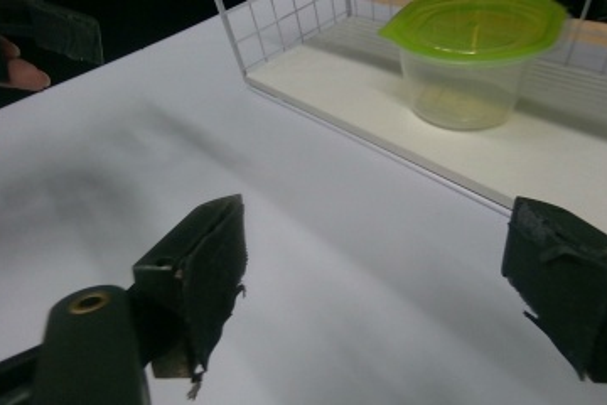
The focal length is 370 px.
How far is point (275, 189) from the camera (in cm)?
26.2
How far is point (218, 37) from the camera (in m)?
0.47
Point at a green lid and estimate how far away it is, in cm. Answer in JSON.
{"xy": [469, 31], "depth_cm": 22.5}
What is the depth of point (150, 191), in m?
0.28
